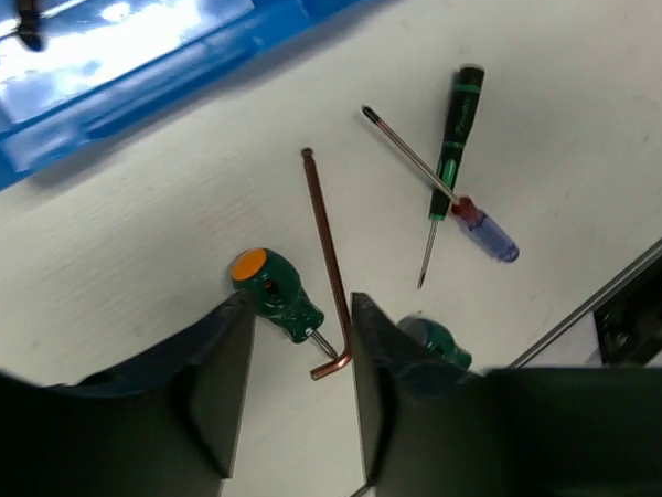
The loose hex key seen at (x=327, y=260) is how far from the camera (cm)? A rough figure will do. Write numbers in words.
Twenty-seven centimetres.
From this vantage point, how far off is point (x=546, y=8) (cm)? A rough figure will do. Write numbers in words.
Thirty centimetres.
Depth estimate for the stubby green screwdriver seen at (x=275, y=298), please. Give it in cm. A rough figure will do. Write numbers in words.
Twenty-three centimetres.
What is the depth value of point (x=119, y=19) (cm)? A rough figure will do. Write numbers in words.
Nineteen centimetres.
Of point (x=402, y=473) and point (x=483, y=139), which is a longer way from the camera?
Point (x=483, y=139).
In three-dimensional space, how far apart are the loose hex key seen at (x=327, y=260) and the stubby green screwdriver seen at (x=275, y=298) (cm)? A rough figure will do. Write numbers in words.
Five centimetres.
